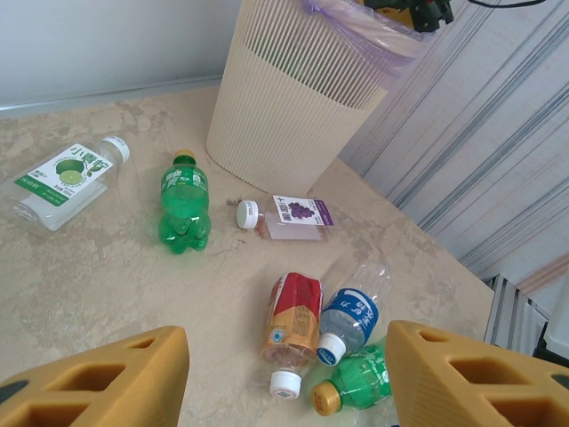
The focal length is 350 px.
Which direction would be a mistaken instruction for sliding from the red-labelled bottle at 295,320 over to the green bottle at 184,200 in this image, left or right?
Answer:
right
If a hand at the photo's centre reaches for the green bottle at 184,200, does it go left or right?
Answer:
left
